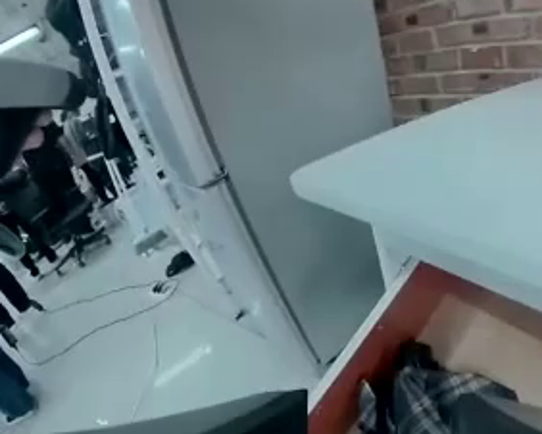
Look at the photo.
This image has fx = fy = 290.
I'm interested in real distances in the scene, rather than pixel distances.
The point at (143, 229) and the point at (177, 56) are 170.6 cm apart.
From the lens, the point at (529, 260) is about 8.2 cm away.
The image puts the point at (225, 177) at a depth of 57.5 cm.
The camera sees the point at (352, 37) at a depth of 62.6 cm.
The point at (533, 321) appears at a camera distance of 21.1 cm.
